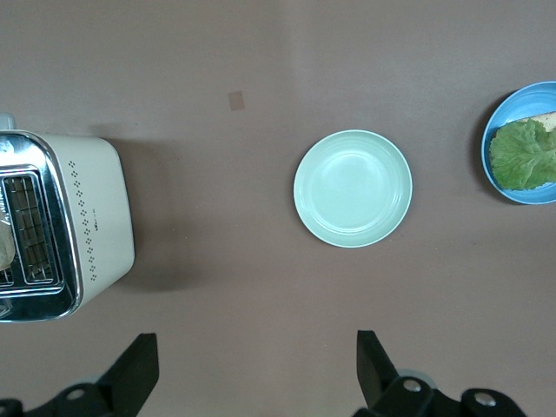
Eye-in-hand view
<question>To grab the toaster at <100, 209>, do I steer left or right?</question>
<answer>left</answer>
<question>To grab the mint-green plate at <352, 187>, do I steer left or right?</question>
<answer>right</answer>
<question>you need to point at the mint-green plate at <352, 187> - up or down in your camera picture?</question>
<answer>up</answer>
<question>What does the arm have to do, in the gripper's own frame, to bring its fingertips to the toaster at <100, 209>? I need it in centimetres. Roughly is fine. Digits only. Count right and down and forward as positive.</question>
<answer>[-25, -4, 33]</answer>
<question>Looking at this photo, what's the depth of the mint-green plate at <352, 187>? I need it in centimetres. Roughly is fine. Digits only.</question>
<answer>58</answer>
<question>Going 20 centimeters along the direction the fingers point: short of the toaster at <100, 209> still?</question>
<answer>Yes</answer>
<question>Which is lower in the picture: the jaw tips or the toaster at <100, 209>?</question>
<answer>The jaw tips</answer>
